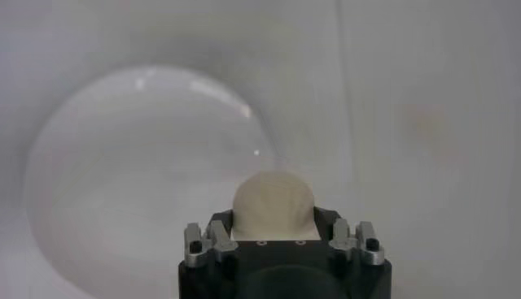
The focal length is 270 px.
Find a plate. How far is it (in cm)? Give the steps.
Pixel: (123, 179)
Endpoints: (63, 274), (210, 78)
Span in the image = sqrt((210 - 63)^2 + (274 - 78)^2) = 245 px
Physical span: about 30.6 cm
Distance = focal length * physical span / span in the image = 270 * 30.6 / 245 = 33.7 cm
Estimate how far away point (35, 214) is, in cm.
30.2
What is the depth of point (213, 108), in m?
0.392
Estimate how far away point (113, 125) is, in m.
0.346
